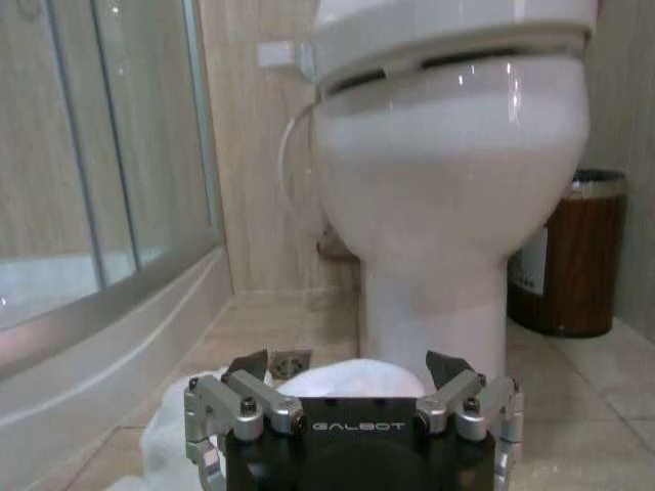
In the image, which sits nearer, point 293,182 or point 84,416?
point 84,416

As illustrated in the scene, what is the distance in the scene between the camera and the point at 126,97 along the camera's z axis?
0.71 metres

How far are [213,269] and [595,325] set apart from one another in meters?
1.02

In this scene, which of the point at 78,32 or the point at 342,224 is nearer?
the point at 342,224

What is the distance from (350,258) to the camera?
43.46 inches

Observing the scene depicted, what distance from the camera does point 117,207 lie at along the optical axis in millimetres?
695

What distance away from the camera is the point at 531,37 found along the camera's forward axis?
318 millimetres

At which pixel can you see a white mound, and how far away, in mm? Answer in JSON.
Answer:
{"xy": [348, 380], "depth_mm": 533}

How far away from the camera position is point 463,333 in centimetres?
49.6

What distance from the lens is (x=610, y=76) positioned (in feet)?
2.69

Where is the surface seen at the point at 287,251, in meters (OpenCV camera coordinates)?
(-0.151, 0.003, 1.116)

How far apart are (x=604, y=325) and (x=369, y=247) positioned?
2.164 ft

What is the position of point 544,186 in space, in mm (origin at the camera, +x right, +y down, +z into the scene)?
(236, -53, 369)

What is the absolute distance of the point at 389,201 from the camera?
1.350 ft

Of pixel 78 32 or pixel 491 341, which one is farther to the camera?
pixel 78 32

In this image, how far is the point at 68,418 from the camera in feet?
1.90

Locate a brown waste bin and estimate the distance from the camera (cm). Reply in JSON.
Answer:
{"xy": [560, 264], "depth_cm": 76.9}

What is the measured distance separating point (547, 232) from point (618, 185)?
15.2 centimetres

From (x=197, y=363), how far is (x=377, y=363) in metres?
0.49
